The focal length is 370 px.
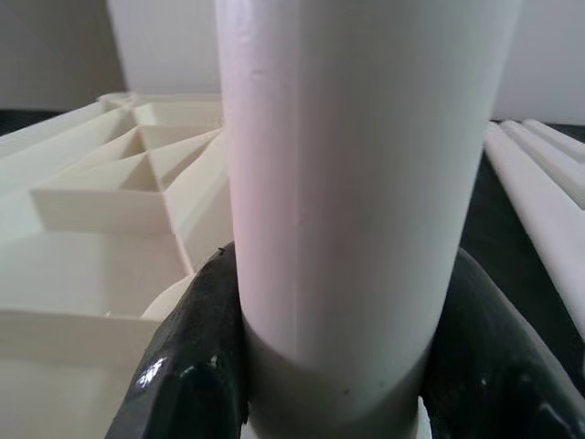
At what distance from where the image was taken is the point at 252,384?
0.067 m

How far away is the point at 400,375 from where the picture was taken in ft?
0.198

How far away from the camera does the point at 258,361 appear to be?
0.064 m

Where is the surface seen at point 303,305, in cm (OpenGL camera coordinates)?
(0.2, -1.4, -5.5)

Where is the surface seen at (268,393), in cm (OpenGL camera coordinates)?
(-0.4, -3.2, -6.5)

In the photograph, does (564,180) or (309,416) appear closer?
(309,416)

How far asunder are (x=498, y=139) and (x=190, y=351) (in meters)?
0.432

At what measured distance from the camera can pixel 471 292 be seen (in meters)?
0.063

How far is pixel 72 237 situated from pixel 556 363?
10.50 inches

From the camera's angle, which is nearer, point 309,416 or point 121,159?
point 309,416

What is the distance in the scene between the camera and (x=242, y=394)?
0.210 ft

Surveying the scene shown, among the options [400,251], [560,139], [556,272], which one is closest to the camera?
[400,251]

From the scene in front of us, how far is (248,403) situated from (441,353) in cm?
3.6

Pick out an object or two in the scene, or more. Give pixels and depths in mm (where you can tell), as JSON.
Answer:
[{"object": "compartment tray", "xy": [101, 238], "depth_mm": 246}, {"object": "white leg", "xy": [352, 183]}]

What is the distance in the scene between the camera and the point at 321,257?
0.052 meters

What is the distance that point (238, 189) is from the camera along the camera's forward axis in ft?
0.188

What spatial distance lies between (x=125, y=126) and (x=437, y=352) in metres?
0.464

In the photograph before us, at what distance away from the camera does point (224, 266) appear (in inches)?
2.73
